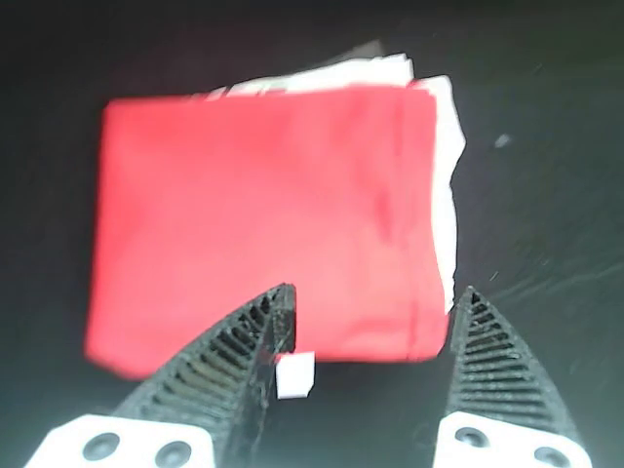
Measured in 3D, the distance from the spot at pixel column 543, row 326 to the spot at pixel column 259, row 221 is 7.9 inches.
From the lens, the spot at pixel column 59, row 20 is about 11.0 inches away.
In this image, the depth of the spot at pixel column 353, row 179 is roughly 9.0 inches.
The spot at pixel column 29, row 356 and the spot at pixel column 172, row 373 differ in depth, and the closer of them is the spot at pixel column 172, row 373.
Looking at the spot at pixel column 259, row 221 and the spot at pixel column 543, row 326, what sits nearer the lens is the spot at pixel column 259, row 221.
The range from the camera to the spot at pixel column 231, row 156 is 8.8 inches.
